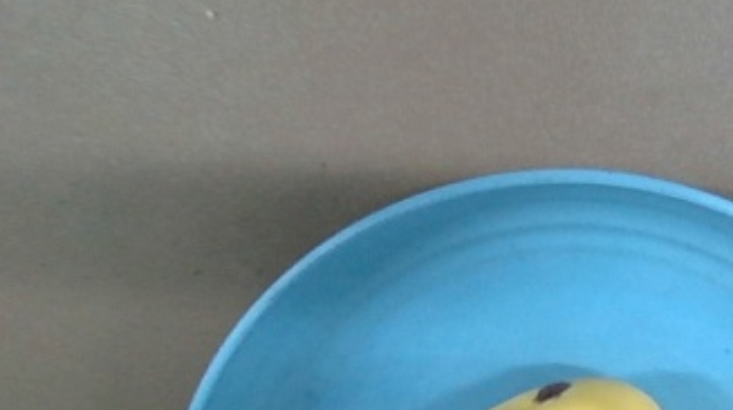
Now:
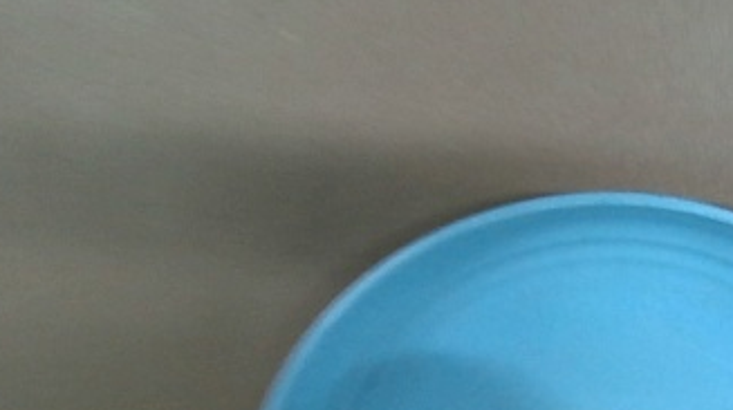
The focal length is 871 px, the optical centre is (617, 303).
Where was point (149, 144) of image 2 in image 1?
[59, 136]
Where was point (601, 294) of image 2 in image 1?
[554, 286]
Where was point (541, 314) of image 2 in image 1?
[489, 310]
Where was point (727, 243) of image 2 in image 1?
[689, 225]
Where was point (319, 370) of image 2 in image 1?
[245, 378]
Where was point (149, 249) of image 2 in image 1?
[63, 251]
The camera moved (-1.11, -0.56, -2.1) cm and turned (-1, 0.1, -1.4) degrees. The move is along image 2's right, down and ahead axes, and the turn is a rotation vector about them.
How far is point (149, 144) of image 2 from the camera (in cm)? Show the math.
Match in image 1: (59, 136)
Lens distortion: small
Corrected for the turn = (59, 136) rotated by (1, -0.1, 1.4) degrees = (59, 106)
Parallax in x = 59 - 149 = -90 px
Pixels from centre = 59 - 617 = -558 px
Depth = (focal length * move right - pixels from centre * move ahead) / parallax = (871 * (-1.11) - (-558) * (-2.1)) / (-90) = (-966.81 - 1171.8) / (-90) = -2138.61 / (-90) = 23.8 cm
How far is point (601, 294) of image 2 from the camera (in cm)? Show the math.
Match in image 1: (554, 286)
Lens distortion: small
Corrected for the turn = (554, 286) rotated by (1, -0.1, 1.4) degrees = (553, 269)
Parallax in x = 553 - 601 = -48 px
Pixels from centre = 553 - 617 = -64 px
Depth = (focal length * move right - pixels from centre * move ahead) / parallax = (871 * (-1.11) - (-64) * (-2.1)) / (-48) = (-966.81 - 134.4) / (-48) = -1101.21 / (-48) = 22.9 cm
